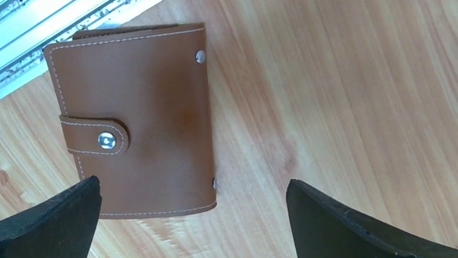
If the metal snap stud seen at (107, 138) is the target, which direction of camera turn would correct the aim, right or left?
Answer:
left
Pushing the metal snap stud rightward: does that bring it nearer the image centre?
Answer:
yes
